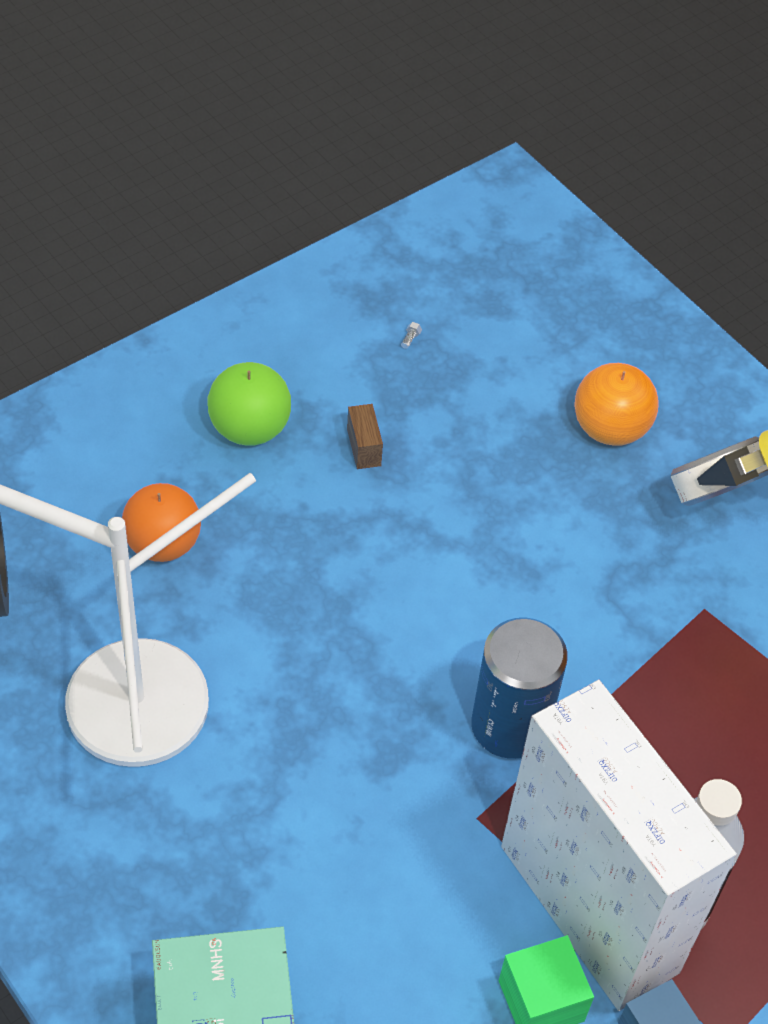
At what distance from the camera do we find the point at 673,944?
1319 millimetres

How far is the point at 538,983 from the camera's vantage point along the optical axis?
1338 mm

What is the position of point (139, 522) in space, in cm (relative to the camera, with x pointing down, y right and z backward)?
(0.9, -21.0, -155.8)

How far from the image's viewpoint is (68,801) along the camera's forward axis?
1.46 meters

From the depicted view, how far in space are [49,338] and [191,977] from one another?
1.54m

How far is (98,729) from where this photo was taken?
148.5cm

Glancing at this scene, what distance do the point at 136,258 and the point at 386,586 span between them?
4.345ft

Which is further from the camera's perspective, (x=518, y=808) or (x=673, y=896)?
(x=518, y=808)

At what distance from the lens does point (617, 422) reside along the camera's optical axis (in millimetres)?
1656

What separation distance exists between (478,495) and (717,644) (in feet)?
0.84

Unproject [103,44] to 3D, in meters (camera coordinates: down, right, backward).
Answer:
(-0.791, -0.475, -3.070)

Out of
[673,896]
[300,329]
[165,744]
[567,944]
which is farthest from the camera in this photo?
[300,329]

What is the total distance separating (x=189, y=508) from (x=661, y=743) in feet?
1.48

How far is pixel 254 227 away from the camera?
2.83 meters

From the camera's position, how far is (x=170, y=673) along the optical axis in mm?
1520

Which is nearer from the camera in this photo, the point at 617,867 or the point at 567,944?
the point at 617,867

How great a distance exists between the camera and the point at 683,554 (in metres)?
1.64

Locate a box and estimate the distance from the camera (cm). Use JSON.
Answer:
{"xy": [613, 844], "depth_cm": 125.3}

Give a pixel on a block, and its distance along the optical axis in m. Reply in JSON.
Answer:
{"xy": [364, 436], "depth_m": 1.655}
